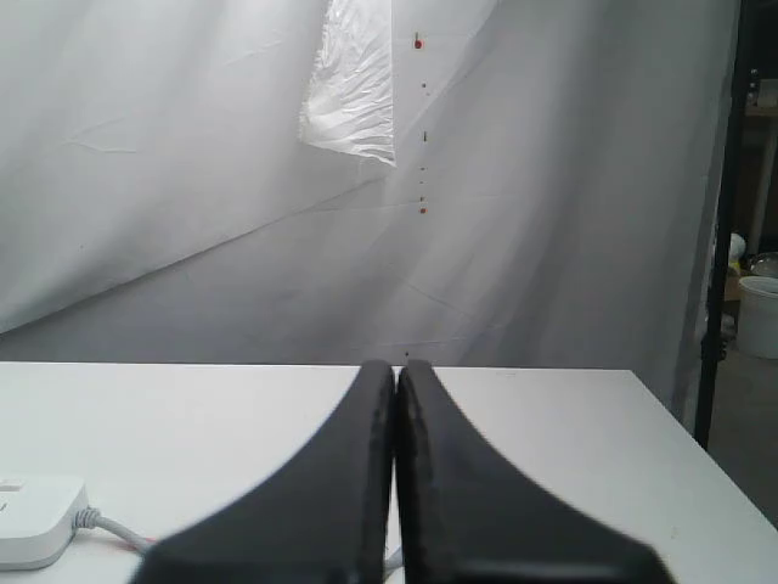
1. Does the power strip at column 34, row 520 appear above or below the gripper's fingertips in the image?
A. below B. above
A
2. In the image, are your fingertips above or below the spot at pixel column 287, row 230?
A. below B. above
A
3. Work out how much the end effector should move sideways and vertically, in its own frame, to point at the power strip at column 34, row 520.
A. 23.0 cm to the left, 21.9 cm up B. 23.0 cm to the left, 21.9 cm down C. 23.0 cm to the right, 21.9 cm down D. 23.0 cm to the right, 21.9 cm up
B
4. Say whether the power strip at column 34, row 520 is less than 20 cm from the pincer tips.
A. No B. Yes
A
